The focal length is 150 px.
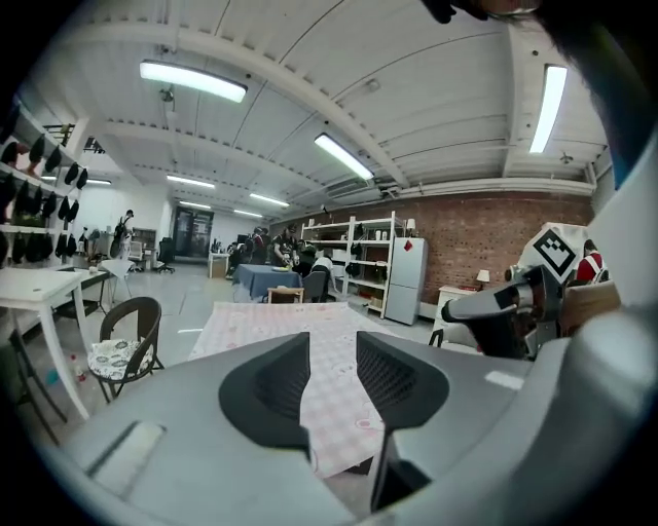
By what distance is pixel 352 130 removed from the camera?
167.3 cm

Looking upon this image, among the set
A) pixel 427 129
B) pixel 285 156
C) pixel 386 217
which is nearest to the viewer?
pixel 427 129

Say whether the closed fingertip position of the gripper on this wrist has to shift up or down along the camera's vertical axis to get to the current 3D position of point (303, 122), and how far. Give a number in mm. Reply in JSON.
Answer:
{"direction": "up", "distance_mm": 1981}

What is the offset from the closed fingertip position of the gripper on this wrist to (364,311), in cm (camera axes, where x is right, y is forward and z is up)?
(63.7, 274.1, -96.9)

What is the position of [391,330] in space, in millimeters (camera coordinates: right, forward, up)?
(969, 2268, -1154)

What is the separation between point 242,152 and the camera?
2399 millimetres

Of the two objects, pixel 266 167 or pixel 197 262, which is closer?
pixel 266 167

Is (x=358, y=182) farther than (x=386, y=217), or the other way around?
(x=386, y=217)

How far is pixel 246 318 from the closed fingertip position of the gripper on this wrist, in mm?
610

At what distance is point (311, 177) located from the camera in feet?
11.314

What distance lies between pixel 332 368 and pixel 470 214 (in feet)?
10.951

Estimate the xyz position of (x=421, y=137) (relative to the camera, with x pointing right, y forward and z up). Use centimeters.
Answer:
(129.5, 169.6, 175.4)

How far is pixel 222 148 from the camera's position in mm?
2155

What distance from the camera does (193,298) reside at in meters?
2.385

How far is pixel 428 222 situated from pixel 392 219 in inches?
33.24

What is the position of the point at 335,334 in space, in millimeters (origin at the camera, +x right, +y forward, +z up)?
(19, 568, -296)

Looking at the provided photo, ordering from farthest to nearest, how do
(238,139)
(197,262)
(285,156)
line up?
(197,262), (285,156), (238,139)

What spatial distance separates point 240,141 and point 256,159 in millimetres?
546

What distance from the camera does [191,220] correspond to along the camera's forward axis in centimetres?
449.7

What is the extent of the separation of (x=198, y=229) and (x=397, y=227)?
6557mm

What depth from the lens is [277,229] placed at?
5.678 meters

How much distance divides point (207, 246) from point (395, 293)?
640.1 cm

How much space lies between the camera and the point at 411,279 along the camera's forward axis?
2.416 metres

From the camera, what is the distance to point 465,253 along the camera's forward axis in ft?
7.465

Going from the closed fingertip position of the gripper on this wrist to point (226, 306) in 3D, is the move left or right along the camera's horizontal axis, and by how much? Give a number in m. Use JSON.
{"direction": "left", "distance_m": 0.479}

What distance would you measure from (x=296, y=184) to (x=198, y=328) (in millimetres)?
3796
